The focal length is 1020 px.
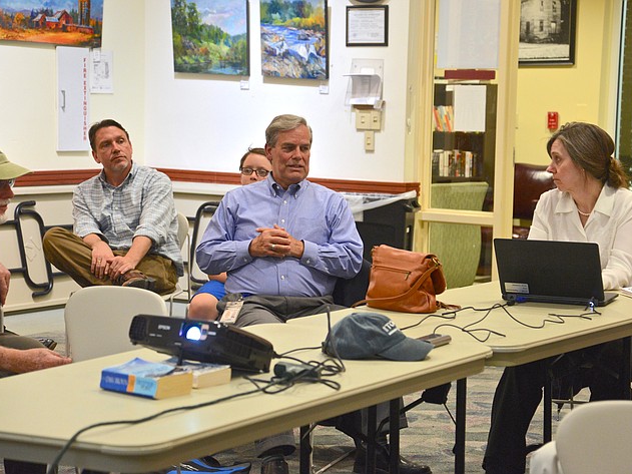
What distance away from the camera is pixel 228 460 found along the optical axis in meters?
4.22

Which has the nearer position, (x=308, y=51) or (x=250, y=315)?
(x=250, y=315)

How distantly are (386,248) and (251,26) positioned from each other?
3.94 meters

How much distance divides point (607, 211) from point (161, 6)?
4.54 meters

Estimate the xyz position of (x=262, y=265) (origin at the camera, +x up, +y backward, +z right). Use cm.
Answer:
(-12, -433, -23)

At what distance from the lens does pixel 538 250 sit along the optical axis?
12.0 feet

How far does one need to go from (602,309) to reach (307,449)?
120 cm

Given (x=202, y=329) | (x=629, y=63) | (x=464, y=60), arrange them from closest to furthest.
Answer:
(x=202, y=329) < (x=464, y=60) < (x=629, y=63)

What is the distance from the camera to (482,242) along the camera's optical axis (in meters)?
6.86

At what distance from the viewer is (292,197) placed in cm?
453

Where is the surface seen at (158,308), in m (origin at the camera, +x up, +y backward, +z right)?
(-0.24, -3.38, -0.52)

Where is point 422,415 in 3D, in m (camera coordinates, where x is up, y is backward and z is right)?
(-0.88, -4.99, 0.52)

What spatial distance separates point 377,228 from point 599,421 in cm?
478

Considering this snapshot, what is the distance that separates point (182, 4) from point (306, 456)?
4.95 meters

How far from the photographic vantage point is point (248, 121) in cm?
738

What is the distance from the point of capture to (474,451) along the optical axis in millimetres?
4405

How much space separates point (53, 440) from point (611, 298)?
2.40m

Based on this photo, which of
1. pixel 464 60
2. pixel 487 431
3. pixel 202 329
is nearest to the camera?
pixel 202 329

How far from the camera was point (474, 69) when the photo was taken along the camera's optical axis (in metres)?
6.71

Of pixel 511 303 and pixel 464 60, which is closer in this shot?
pixel 511 303

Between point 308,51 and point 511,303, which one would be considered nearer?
point 511,303

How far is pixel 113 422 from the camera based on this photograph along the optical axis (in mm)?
2137

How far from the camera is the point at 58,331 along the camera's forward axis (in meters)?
6.59
